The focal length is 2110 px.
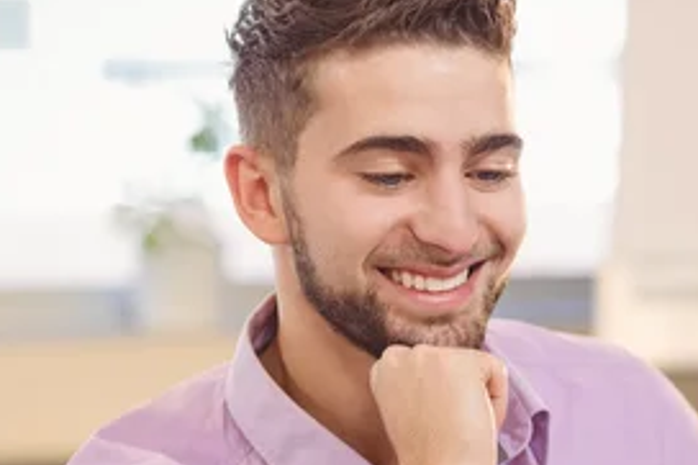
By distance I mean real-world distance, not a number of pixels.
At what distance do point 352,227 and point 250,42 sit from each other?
0.18 m

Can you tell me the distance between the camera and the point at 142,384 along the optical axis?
3.85 m

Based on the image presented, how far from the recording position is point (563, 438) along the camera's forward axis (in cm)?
164

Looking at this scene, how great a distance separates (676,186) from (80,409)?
44.7 inches

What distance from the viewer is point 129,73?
154 inches

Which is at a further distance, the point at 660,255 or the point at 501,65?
the point at 660,255

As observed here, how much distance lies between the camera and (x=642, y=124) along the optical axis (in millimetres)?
3614

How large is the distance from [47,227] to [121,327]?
24 centimetres

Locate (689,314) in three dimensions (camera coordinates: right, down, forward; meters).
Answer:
(0.59, 0.14, 3.66)

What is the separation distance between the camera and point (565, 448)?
1638 mm

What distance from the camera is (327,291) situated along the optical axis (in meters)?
1.50

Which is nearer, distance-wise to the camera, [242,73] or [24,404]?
[242,73]

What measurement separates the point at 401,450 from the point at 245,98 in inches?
12.5

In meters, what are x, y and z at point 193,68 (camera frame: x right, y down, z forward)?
(-0.28, -0.30, 3.93)

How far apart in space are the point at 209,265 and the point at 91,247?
0.74ft

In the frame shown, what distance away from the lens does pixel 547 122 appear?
4143 mm

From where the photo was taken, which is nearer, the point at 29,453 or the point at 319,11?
the point at 319,11

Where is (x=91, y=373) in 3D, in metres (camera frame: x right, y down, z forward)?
(-0.46, 0.25, 3.82)

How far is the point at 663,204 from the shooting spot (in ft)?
11.9

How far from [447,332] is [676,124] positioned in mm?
2209

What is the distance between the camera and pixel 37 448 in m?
3.75
